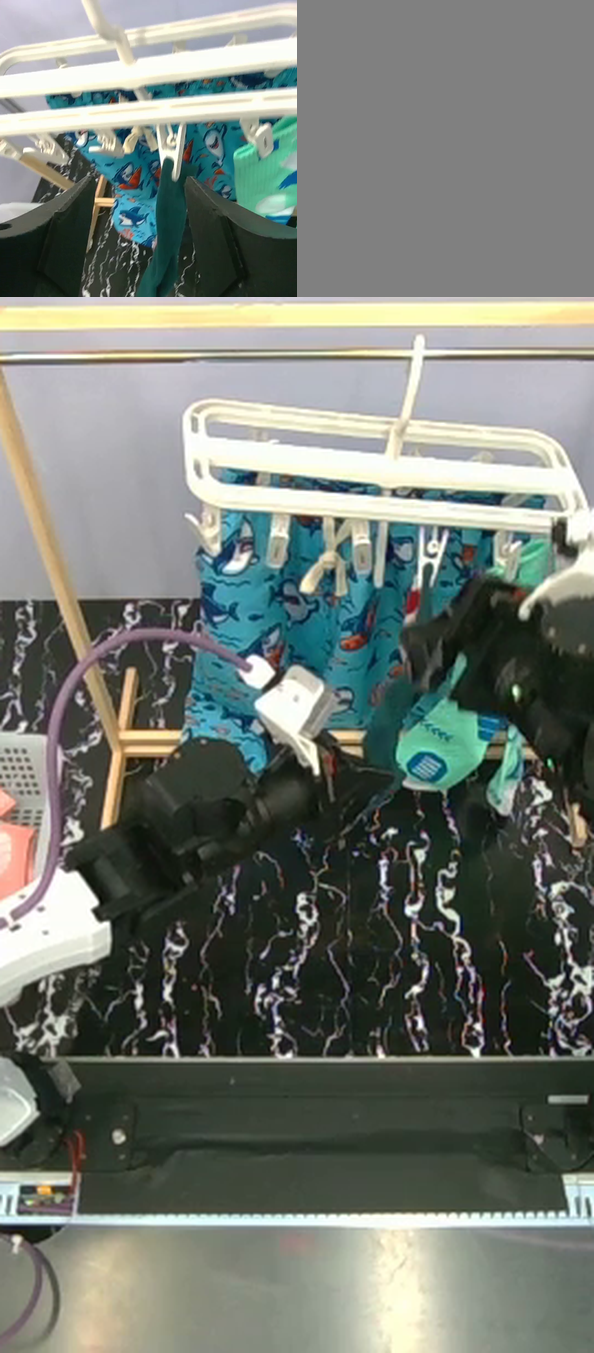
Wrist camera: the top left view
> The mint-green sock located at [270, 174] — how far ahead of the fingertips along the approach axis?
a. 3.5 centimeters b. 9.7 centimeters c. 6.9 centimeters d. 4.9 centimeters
c
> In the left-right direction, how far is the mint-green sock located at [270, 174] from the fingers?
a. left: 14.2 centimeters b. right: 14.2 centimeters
b
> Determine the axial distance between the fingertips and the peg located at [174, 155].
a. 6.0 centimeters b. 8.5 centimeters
a
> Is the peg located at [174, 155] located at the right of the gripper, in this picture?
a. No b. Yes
b
